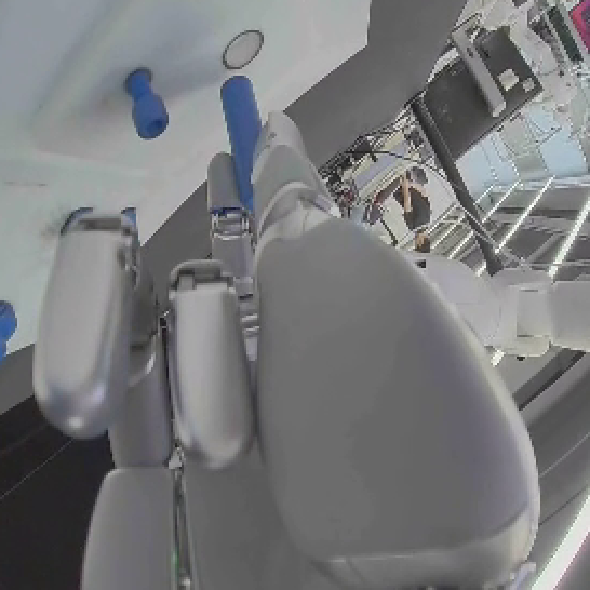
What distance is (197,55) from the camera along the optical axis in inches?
4.06

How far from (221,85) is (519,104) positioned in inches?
51.55

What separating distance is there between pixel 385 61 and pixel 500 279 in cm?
33.2

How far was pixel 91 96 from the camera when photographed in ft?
0.277

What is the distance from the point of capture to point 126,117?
0.348 ft

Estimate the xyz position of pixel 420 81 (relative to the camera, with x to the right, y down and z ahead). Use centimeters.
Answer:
(19.6, -27.2, 38.3)

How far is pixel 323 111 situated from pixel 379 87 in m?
0.096

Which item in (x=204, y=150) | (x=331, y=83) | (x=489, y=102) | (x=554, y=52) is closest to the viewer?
(x=204, y=150)

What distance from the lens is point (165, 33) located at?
0.083m

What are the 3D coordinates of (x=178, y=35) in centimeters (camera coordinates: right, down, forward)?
(-4.7, -7.5, 8.8)

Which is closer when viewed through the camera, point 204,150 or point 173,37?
point 173,37

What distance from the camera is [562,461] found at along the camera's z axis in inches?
72.50

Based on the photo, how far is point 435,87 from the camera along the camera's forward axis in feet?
3.197

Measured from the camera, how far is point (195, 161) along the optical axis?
7.47 inches

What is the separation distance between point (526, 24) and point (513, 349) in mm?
2730

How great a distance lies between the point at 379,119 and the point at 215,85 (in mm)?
403

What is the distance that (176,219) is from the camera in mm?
265

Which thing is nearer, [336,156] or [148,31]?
[148,31]

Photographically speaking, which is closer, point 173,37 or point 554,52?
point 173,37

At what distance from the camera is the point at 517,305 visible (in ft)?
1.212

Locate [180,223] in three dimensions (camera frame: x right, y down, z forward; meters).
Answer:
(-0.119, -0.056, 0.288)

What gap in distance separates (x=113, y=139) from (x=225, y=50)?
0.198ft

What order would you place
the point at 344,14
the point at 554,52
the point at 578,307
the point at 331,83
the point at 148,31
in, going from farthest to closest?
the point at 554,52 → the point at 578,307 → the point at 331,83 → the point at 344,14 → the point at 148,31
